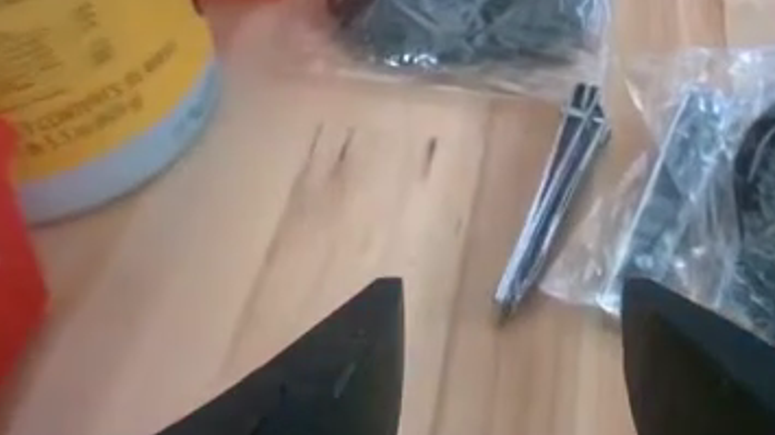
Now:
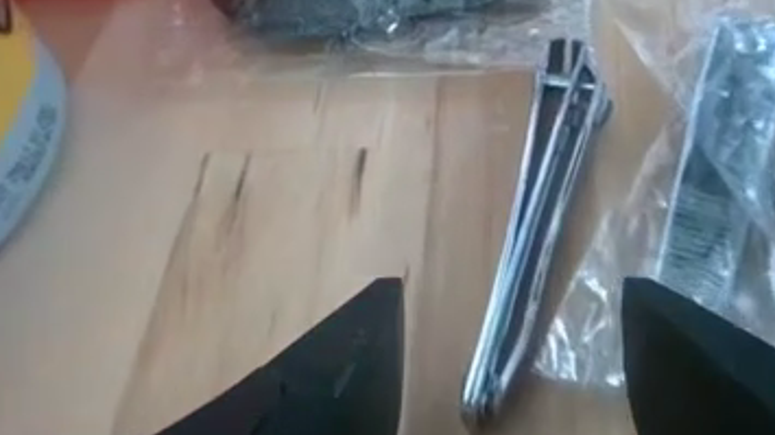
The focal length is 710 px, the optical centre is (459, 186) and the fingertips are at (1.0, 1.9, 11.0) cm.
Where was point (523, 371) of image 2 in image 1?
[534, 287]
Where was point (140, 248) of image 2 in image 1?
[272, 180]
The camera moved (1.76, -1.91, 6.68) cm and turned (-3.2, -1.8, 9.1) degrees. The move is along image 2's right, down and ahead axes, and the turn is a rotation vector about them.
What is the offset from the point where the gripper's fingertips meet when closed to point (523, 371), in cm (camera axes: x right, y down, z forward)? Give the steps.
In image 1: (534, 287)
Lens distortion: small
Without the rotation = (534, 287) rotated by (3.2, 1.8, -9.1) degrees = (568, 232)
Parallax in y = 232 - 371 = -139 px
Pixels from centre = 232 - 186 = 46 px
Depth = (focal length * move down - pixels from centre * move ahead) / parallax = (710 * (-1.91) - 46 * 6.68) / (-139) = (-1356.1 - 307.28) / (-139) = -1663.38 / (-139) = 12.0 cm
Right of the camera = (x - centre x) * depth / focal length = (523 - 459) * 12.0 / 710 = 1.1 cm
Down from the camera = (y - centre y) * depth / focal length = (371 - 186) * 12.0 / 710 = 3.1 cm
Offset = (right, down, depth) - fingertips = (1.1, 3.1, 12.0) - (1.0, 1.9, 11.0) = (0.1, 1.2, 1.0) cm
Between the fingers? maybe
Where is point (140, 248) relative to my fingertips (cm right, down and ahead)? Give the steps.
In image 1: (272, 180)
Lens distortion: small
Without the rotation = (272, 180) rotated by (3.2, 1.8, -9.1) degrees = (294, 168)
Parallax in x = 294 - 140 = 154 px
Pixels from centre = 294 - 459 = -165 px
Depth = (focal length * move right - pixels from centre * move ahead) / parallax = (710 * 1.76 - (-165) * 6.68) / 154 = (1249.6 - (-1102.2)) / 154 = 2351.8 / 154 = 15.3 cm
Right of the camera = (x - centre x) * depth / focal length = (140 - 459) * 15.3 / 710 = -6.9 cm
Down from the camera = (y - centre y) * depth / focal length = (248 - 186) * 15.3 / 710 = 1.3 cm
Offset = (right, down, depth) - fingertips = (-6.9, 1.3, 15.3) - (1.0, 1.9, 11.0) = (-7.9, -0.6, 4.3) cm
Between the fingers? no
